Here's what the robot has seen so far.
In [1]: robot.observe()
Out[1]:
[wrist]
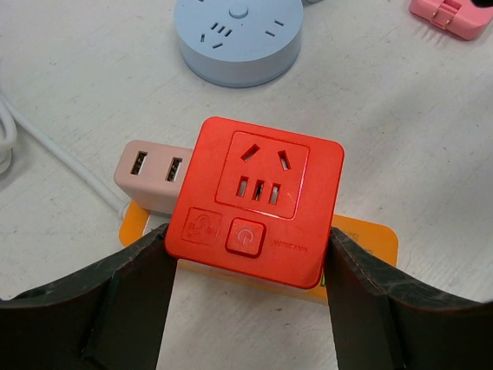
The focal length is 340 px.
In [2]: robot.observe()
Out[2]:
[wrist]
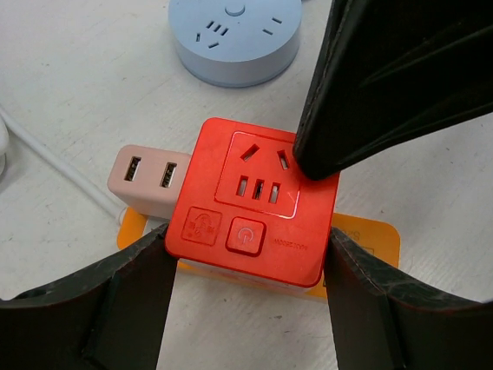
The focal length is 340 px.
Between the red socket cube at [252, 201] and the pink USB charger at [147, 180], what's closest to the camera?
red socket cube
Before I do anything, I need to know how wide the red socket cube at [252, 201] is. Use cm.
6
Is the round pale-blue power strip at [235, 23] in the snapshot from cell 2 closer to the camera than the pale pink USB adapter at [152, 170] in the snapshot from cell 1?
No.
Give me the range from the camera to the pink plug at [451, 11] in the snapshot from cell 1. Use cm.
28
